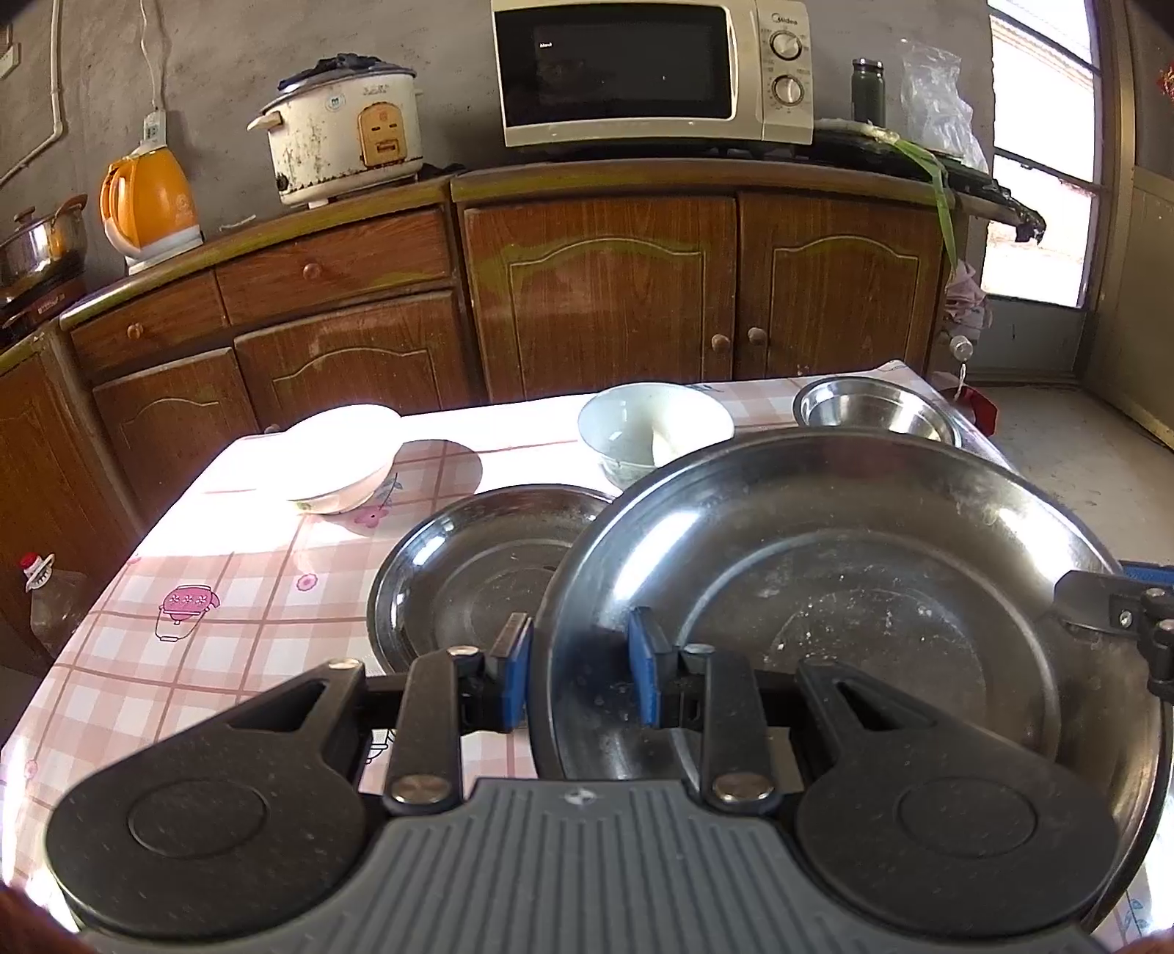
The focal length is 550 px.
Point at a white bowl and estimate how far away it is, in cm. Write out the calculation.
Location: (637, 428)
Edges: (593, 449), (707, 394)
Span in pixels = √((707 - 593)² + (449 - 394)²) = 127 px
Actual span ≈ 11.2 cm
Depth = focal length × actual span / span in pixels = 550 × 11.2 / 127 = 48.5 cm
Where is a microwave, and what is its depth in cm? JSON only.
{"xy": [629, 67], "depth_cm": 58.0}
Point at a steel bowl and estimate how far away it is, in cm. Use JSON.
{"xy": [850, 398], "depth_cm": 50.3}
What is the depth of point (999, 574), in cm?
16.3
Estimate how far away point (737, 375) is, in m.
0.801
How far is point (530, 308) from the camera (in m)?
0.720
